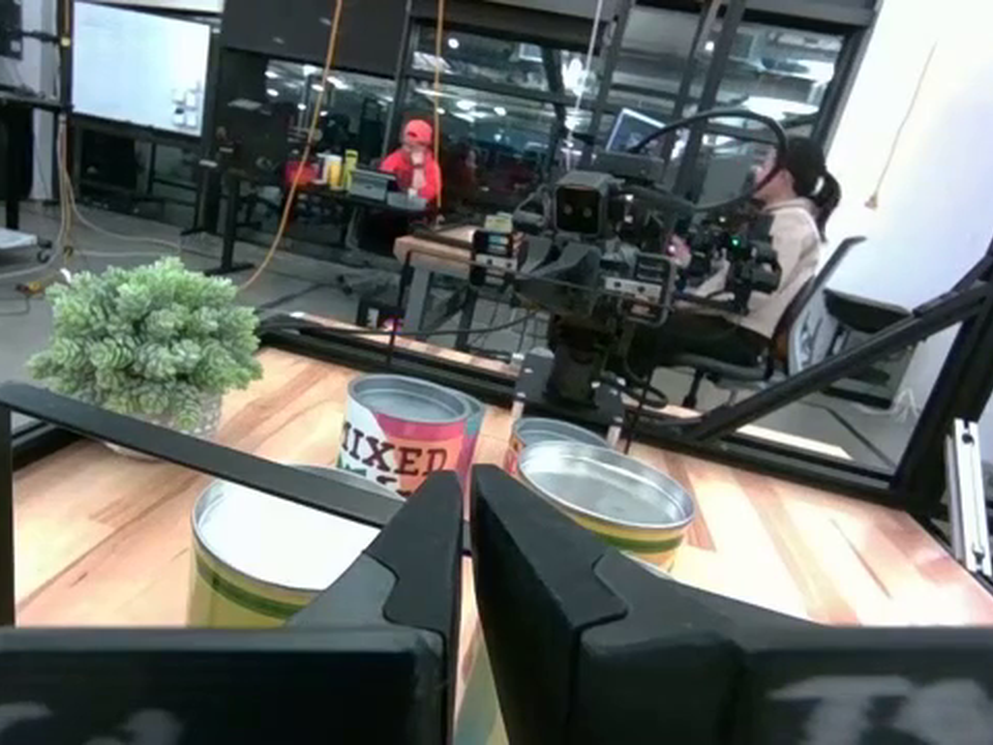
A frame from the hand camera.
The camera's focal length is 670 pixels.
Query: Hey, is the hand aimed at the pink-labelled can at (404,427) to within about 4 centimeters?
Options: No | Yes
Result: No
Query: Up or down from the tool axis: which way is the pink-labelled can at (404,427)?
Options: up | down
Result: down
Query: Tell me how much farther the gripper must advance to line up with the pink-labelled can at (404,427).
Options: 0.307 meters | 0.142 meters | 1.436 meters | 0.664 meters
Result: 0.142 meters
